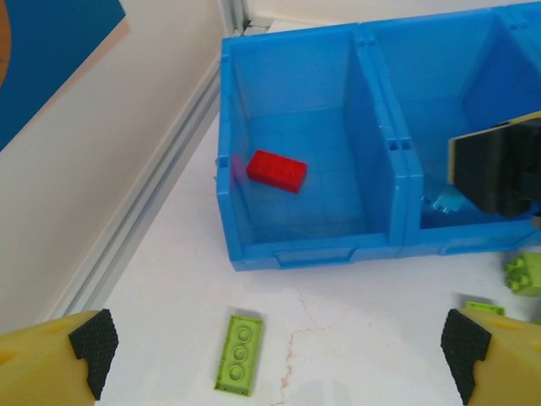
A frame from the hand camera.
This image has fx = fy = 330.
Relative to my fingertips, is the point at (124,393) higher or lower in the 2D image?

lower

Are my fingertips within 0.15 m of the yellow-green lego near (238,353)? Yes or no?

no

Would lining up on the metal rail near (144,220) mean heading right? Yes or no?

no

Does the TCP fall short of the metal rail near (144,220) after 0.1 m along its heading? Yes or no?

yes

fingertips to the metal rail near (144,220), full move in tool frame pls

left by 0.155 m, down by 0.119 m, forward by 0.277 m

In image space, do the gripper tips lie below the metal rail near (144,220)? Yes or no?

yes

